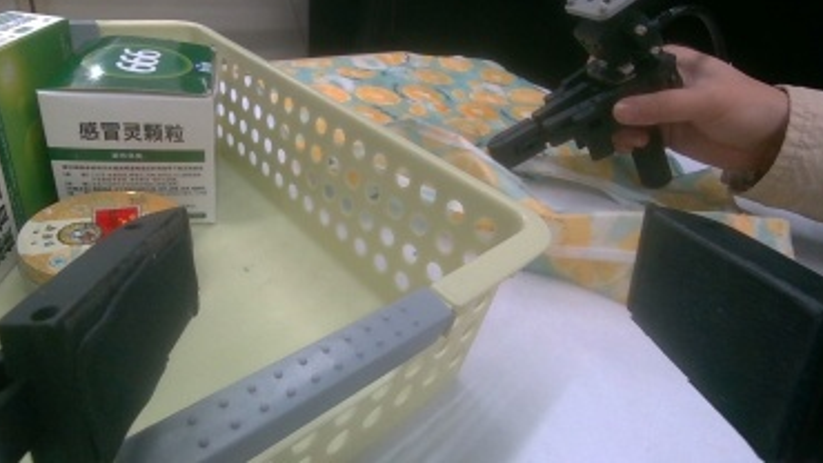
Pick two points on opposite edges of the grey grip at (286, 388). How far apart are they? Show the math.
Actual size ≈ 1.4 cm
Edge pixels: (274, 365), (304, 424)
Apparent size = sqrt((304 - 274)^2 + (424 - 365)^2) = 66 px
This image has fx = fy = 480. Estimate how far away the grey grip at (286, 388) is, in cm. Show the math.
Distance = focal length * actual size / apparent size = 480 * 1.4 / 66 = 10.2 cm
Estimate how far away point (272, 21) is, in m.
1.707
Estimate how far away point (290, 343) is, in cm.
21.1
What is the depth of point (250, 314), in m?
0.220
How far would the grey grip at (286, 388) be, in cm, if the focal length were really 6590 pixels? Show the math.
Distance = focal length * actual size / apparent size = 6590 * 1.4 / 66 = 139.8 cm
